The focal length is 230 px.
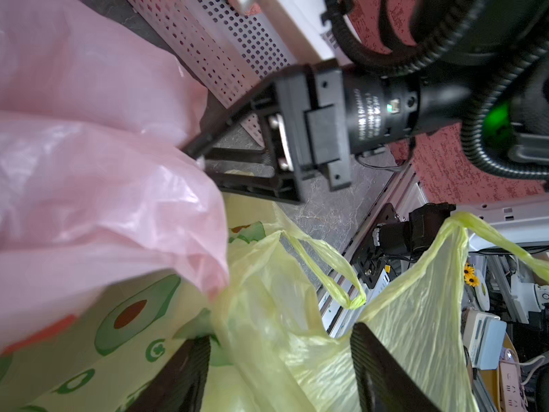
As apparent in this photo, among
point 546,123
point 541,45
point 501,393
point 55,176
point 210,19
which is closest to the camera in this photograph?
point 55,176

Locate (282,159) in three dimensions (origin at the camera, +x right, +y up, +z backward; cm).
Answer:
(0.5, 2.4, -12.7)

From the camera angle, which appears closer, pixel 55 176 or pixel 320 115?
pixel 55 176

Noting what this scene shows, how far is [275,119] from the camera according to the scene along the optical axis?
118 millimetres

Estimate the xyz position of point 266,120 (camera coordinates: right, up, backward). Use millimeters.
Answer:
(-4, 41, -120)

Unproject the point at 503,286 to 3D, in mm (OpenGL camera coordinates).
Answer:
(974, -321, -954)

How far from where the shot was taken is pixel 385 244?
1.432 ft

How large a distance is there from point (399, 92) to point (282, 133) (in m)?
0.080

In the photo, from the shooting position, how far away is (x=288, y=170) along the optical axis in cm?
12.6

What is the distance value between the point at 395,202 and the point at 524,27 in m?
0.506

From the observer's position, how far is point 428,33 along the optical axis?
120 mm

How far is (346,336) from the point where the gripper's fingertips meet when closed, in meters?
0.112

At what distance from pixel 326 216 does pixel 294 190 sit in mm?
289

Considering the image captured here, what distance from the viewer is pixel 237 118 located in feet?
0.402

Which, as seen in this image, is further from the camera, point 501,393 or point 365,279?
point 501,393

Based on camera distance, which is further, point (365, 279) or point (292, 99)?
point (365, 279)

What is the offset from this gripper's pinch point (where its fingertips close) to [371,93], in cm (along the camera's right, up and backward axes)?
(5.5, 11.3, -4.0)

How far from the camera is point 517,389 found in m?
0.797

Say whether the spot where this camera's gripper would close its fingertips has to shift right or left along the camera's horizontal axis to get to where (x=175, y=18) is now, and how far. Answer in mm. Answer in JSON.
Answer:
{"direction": "left", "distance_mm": 129}

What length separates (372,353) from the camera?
75 mm

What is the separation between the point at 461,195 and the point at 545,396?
942mm

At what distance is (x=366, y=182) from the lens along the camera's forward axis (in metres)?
0.508

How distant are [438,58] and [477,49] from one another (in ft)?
0.052

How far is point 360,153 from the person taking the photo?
15.7 cm

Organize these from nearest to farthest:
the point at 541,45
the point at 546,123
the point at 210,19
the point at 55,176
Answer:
the point at 55,176 < the point at 541,45 < the point at 546,123 < the point at 210,19

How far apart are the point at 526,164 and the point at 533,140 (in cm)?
1.7

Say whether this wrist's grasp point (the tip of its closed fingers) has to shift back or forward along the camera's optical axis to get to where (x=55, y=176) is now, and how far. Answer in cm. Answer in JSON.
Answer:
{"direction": "back", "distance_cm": 2.9}
